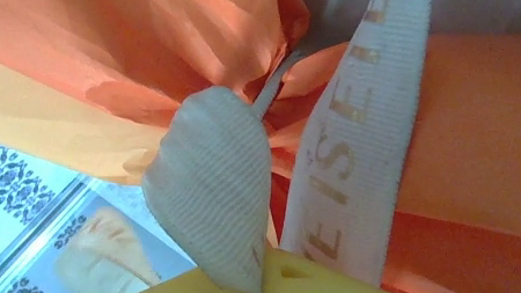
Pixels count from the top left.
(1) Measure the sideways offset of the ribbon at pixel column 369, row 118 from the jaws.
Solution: My estimate is 22 mm right.
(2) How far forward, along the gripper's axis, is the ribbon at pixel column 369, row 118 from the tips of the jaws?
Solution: Roughly 11 mm.
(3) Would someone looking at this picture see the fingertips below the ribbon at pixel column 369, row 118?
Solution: Yes.
